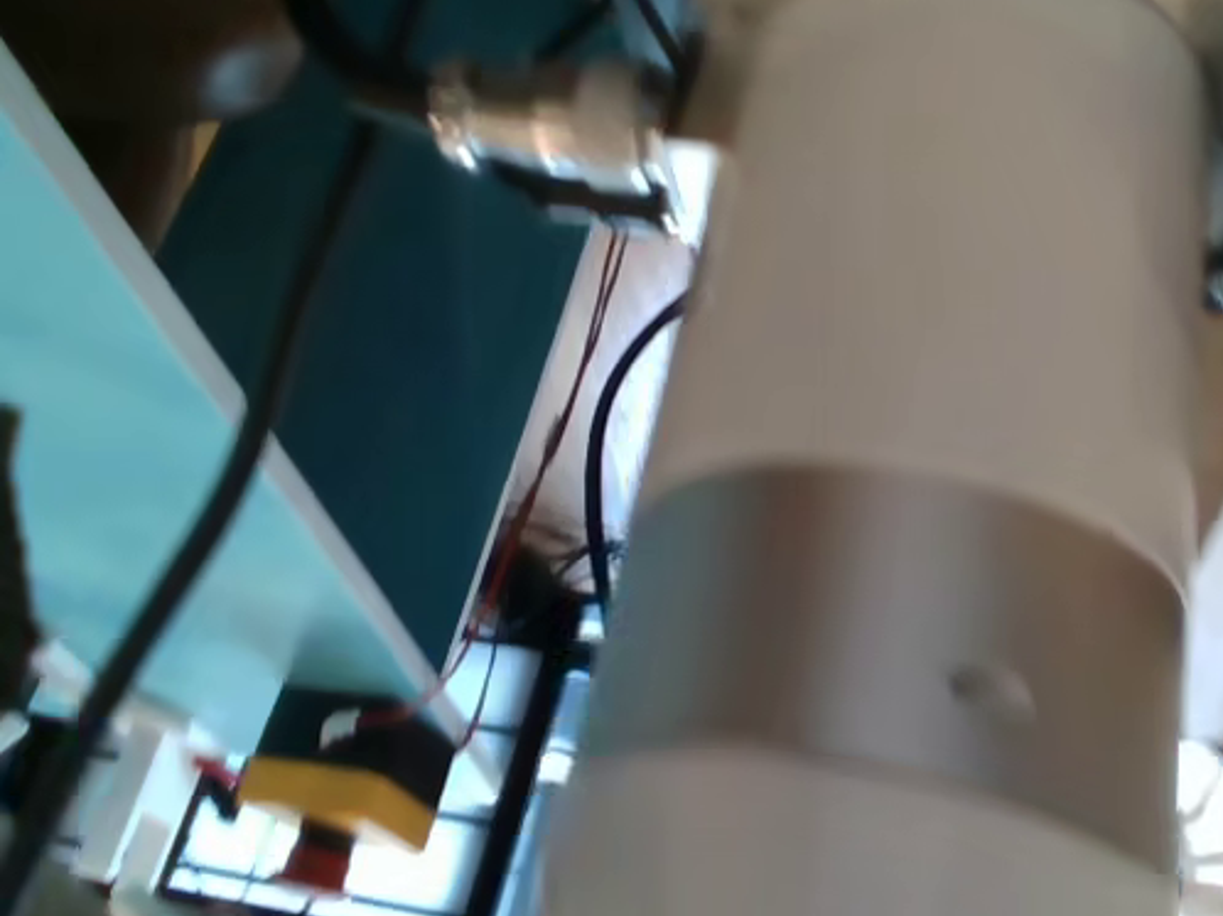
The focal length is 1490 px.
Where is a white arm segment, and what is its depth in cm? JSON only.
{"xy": [934, 512], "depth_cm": 20.2}
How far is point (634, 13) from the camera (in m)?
0.30
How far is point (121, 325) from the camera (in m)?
0.43
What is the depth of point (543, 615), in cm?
291.2
